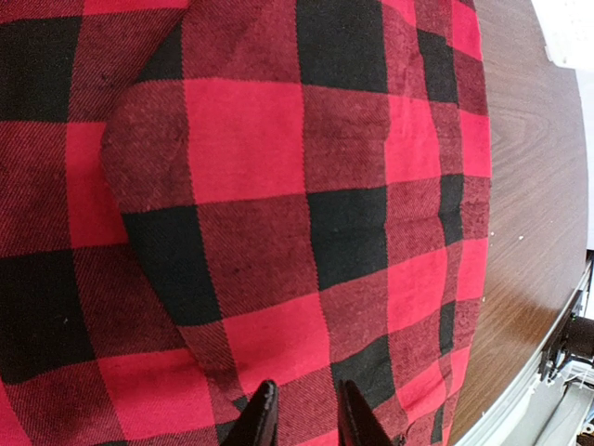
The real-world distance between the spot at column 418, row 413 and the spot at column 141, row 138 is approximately 8 inches.
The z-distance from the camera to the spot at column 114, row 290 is 3 inches.
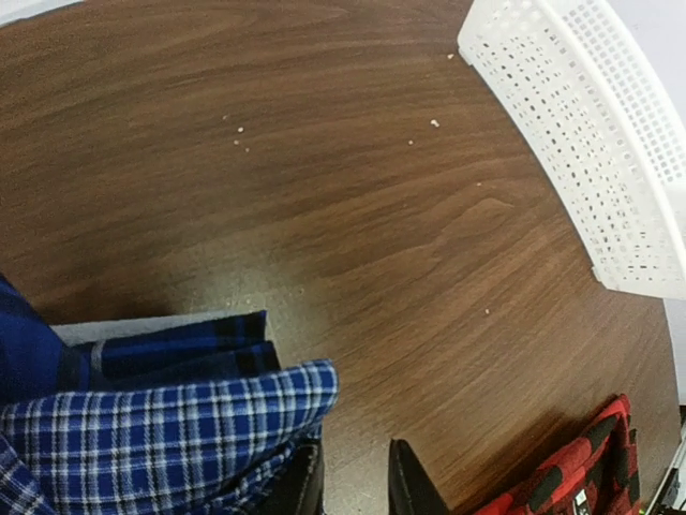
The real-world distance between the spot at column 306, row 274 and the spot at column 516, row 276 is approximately 6 inches.
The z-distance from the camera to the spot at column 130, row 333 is 6 inches.
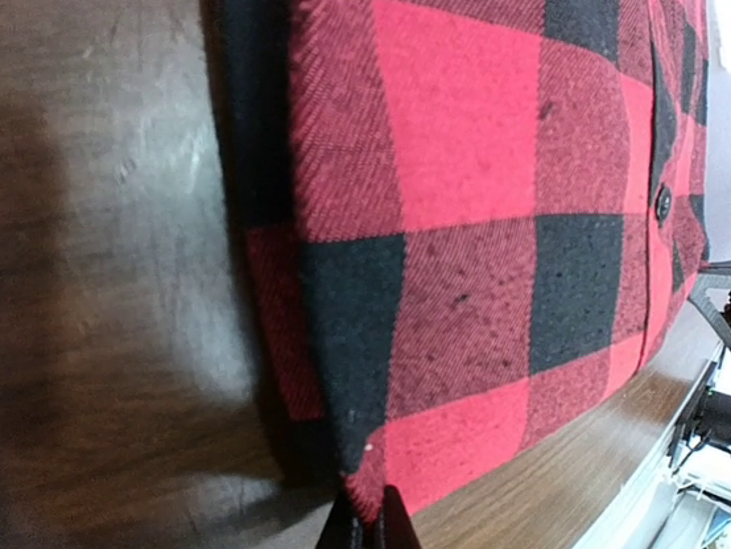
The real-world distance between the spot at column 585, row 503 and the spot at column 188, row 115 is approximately 11 inches.
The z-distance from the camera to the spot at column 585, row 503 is 9 inches.
